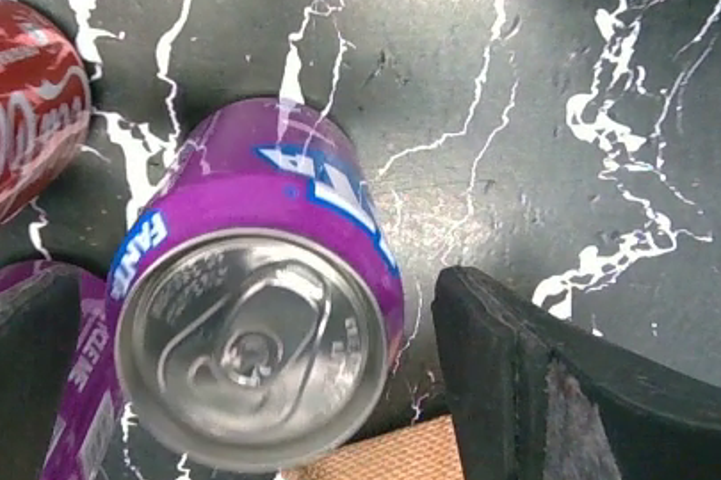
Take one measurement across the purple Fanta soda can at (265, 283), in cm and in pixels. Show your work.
Actual size ≈ 5.7 cm
Opposite edges: (116, 338), (386, 240)
Apparent size = sqrt((386 - 116)^2 + (338 - 240)^2) = 287 px
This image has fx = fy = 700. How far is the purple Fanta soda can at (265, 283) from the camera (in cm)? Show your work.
Depth = focal length * actual size / apparent size = 700 * 5.7 / 287 = 13.9 cm
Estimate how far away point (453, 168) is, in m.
0.24
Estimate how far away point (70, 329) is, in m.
0.14
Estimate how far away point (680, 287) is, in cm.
25.9
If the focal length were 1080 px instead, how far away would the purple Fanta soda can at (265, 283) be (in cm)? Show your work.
Depth = focal length * actual size / apparent size = 1080 * 5.7 / 287 = 21.4 cm
